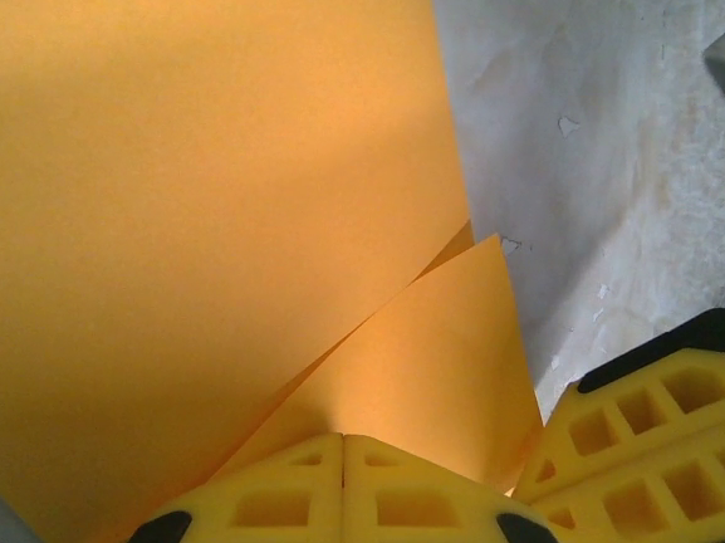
closest between pixel (612, 465) and pixel (249, 389) - Pixel (249, 389).
pixel (171, 102) z distance from camera - 0.07 m.
est. distance pixel (626, 383) to pixel (347, 527) - 0.09 m.
farther one between pixel (343, 381) and pixel (626, 383) - Pixel (626, 383).
pixel (314, 24) distance from lens - 0.09 m.
